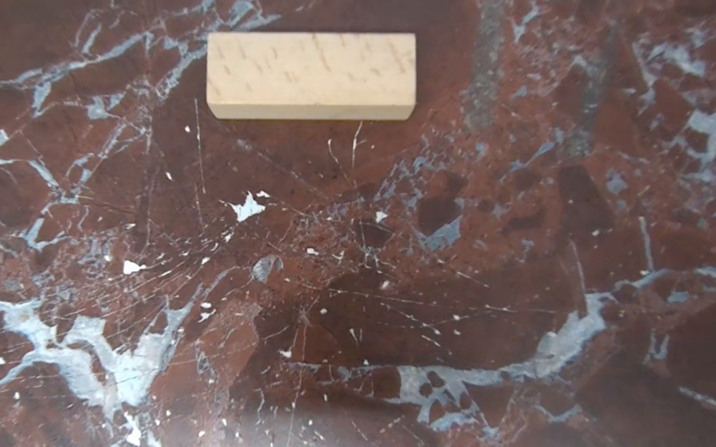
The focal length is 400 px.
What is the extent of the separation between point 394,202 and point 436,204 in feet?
0.054

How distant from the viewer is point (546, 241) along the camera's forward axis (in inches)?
6.45

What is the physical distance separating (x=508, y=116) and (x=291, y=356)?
0.403 feet

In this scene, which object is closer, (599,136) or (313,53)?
(313,53)

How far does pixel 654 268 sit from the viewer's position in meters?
0.167

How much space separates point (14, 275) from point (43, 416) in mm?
53

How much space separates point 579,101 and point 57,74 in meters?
0.207

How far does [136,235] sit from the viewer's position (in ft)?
0.488

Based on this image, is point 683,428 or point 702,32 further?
point 702,32

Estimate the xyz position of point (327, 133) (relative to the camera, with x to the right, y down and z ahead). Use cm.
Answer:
(-1.3, -3.2, 16.0)

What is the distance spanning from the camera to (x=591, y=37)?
6.92 inches

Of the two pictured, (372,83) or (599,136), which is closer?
(372,83)

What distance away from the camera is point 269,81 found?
0.145 meters

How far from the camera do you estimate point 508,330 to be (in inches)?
6.23

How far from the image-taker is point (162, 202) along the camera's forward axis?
15.1 cm

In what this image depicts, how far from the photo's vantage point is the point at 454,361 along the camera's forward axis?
15.5cm

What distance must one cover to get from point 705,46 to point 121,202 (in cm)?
23.9

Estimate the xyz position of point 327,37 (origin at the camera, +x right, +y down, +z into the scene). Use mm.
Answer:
(-12, -62, 149)

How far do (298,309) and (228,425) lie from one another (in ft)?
0.163

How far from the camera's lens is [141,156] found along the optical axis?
0.153 meters

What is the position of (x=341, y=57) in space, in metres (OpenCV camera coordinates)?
(-0.007, -0.055, 0.149)
